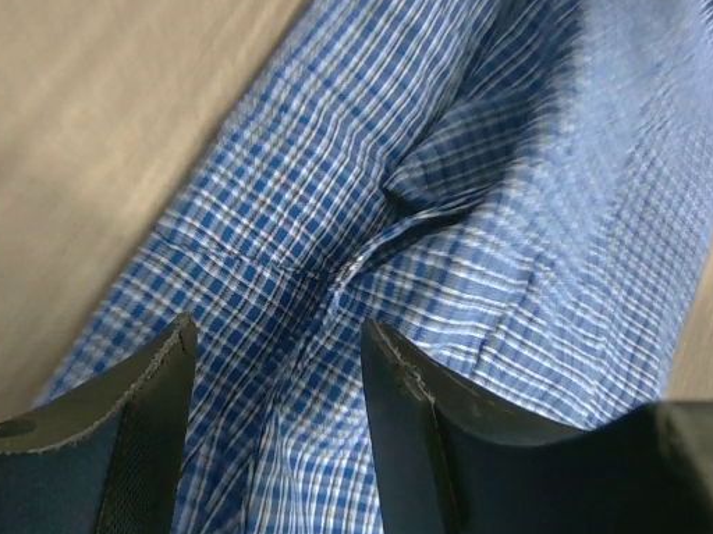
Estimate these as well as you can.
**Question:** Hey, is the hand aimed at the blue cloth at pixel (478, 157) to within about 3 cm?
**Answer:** no

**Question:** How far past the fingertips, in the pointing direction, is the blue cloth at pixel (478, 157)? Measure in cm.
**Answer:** 6.9

